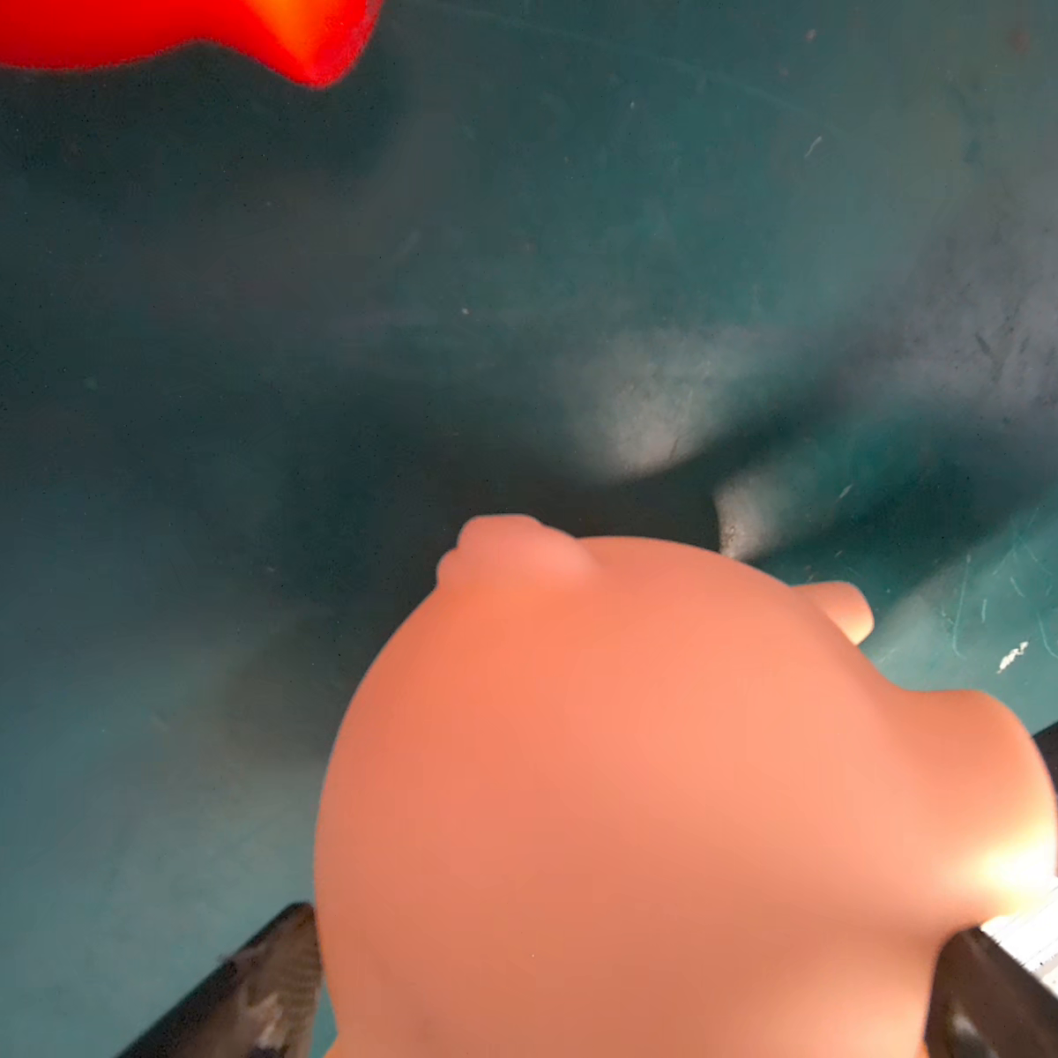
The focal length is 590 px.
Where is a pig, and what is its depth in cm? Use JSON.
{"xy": [644, 778], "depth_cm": 7.9}
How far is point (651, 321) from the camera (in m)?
0.130
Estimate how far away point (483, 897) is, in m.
0.077
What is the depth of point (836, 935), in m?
0.078
